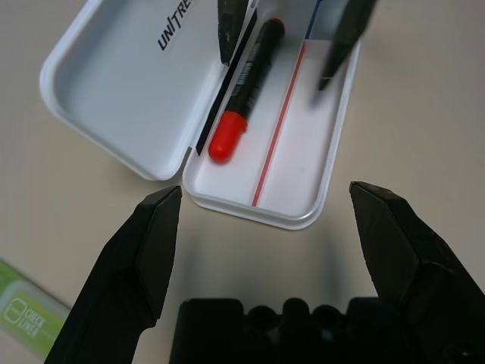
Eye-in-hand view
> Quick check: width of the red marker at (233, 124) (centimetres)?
1.7
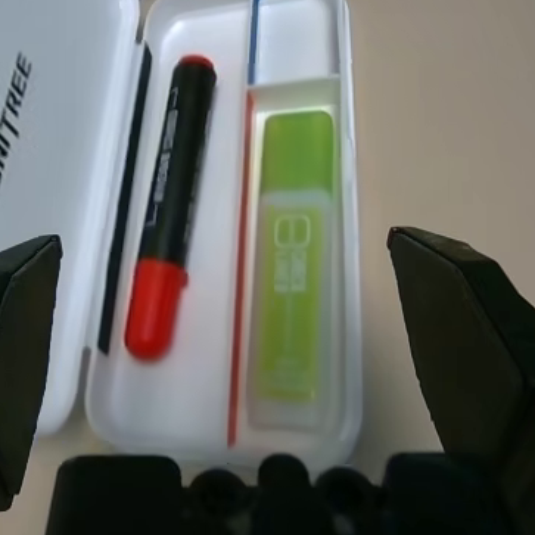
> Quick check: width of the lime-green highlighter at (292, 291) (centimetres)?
2.5
